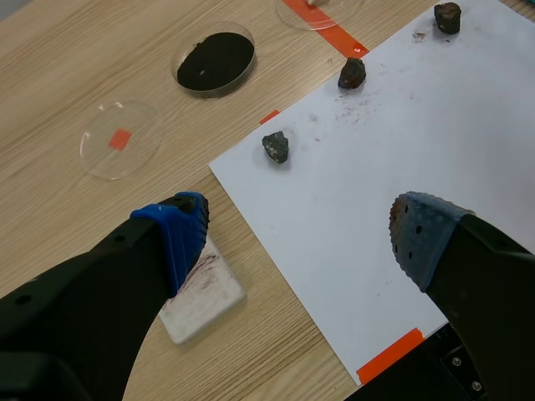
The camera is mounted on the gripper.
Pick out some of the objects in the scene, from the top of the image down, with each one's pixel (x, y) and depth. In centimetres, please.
1. dark rock: [447, 16], 28.1 cm
2. clear plastic lid: [197, 35], 36.2 cm
3. orange tape: [336, 36], 32.1 cm
4. petri dish: [216, 59], 34.0 cm
5. dark rock: [353, 73], 28.1 cm
6. white paper sheet: [451, 118], 26.6 cm
7. petri dish: [122, 136], 33.3 cm
8. orange tape: [120, 138], 33.3 cm
9. dark rock: [275, 144], 27.1 cm
10. orange tape: [414, 337], 21.7 cm

